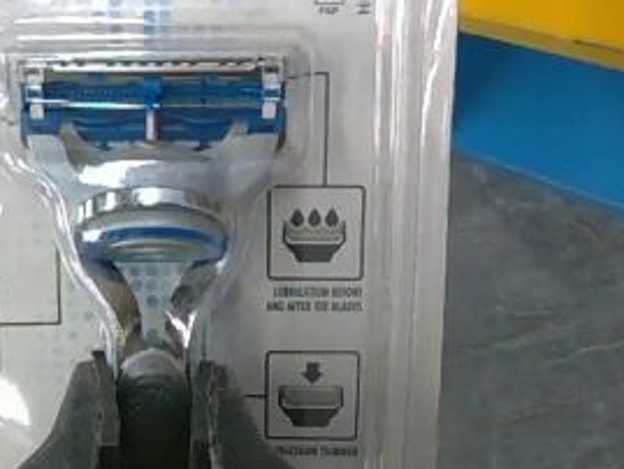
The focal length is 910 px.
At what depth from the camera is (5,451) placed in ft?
0.483

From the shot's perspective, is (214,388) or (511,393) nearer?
(214,388)

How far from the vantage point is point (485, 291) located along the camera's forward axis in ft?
1.351

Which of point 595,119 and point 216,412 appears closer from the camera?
point 216,412

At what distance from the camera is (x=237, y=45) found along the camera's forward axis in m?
0.143

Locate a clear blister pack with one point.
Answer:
(138, 145)

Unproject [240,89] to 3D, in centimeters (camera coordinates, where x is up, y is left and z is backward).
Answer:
(2.2, 1.1, -13.9)

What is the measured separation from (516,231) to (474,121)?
2.24 inches

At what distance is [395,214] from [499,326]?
10.35 inches

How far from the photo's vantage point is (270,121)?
140mm

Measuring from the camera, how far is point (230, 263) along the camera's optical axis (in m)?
0.145

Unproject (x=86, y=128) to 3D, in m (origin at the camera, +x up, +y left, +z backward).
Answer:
(0.016, 0.034, -0.136)

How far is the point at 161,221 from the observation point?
0.138 meters

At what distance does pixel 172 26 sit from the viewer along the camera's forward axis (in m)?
0.141

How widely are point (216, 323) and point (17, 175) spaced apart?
40 mm

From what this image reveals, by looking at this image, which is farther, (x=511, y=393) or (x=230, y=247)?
(x=511, y=393)

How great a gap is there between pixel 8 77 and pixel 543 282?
0.990 ft

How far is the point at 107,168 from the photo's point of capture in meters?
0.140
